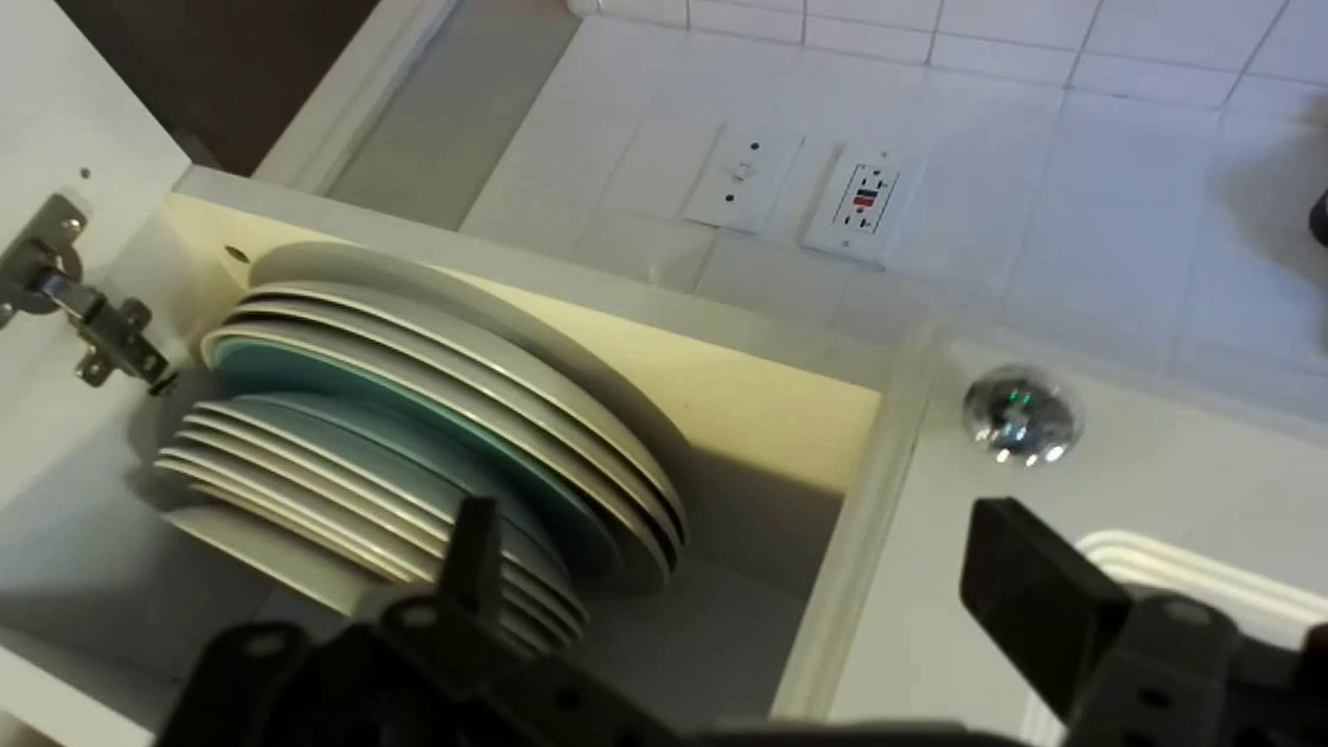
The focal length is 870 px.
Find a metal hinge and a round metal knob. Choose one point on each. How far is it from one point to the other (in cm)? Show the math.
Metal hinge: at (33, 286), depth ≈ 39.9 cm
Round metal knob: at (1025, 419), depth ≈ 29.9 cm
Gap across the image ≈ 40.7 cm
Depth gap = 39.9 − 29.9 = 10.0 cm
Distance = √(gap across the image² + depth gap²) = √(40.7² + 10.0²) = 41.9 cm
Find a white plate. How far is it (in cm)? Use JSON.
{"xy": [413, 315], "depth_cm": 38.8}
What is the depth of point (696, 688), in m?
0.519
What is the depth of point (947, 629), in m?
0.275
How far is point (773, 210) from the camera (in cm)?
71.8
